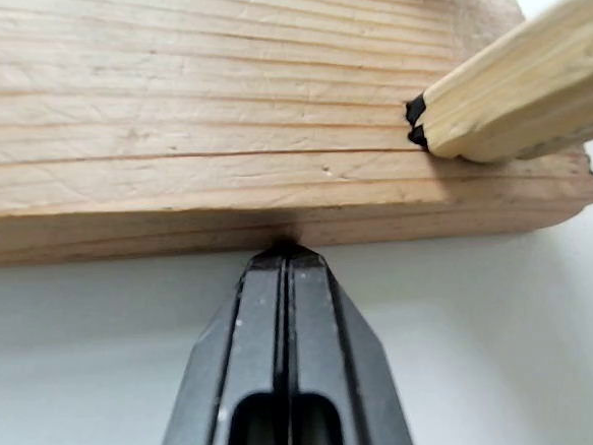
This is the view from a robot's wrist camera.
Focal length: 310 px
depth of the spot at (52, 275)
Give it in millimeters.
Approximately 81 millimeters
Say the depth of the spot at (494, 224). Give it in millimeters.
Approximately 112 millimeters
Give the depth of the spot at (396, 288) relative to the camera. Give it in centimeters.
Approximately 10.1 centimeters
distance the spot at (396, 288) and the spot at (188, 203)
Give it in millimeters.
Approximately 70 millimeters
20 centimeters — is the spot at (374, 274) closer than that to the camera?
Yes
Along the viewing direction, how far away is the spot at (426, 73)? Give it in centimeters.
Approximately 11.1 centimeters
